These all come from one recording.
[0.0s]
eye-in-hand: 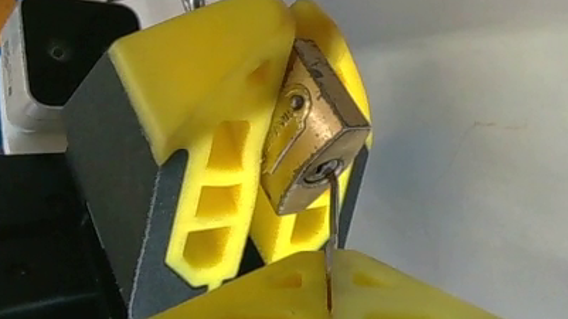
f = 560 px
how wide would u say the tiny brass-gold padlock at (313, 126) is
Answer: 2.0 cm
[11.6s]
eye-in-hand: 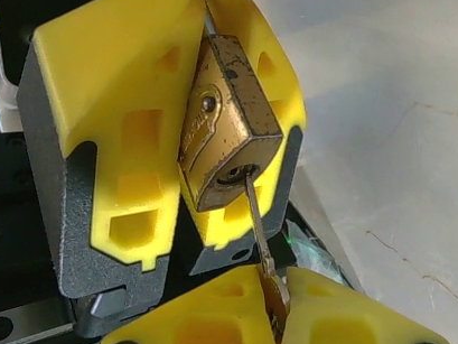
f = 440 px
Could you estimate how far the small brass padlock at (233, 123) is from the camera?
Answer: 8.1 cm
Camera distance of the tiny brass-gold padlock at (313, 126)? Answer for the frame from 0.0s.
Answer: 11.0 cm
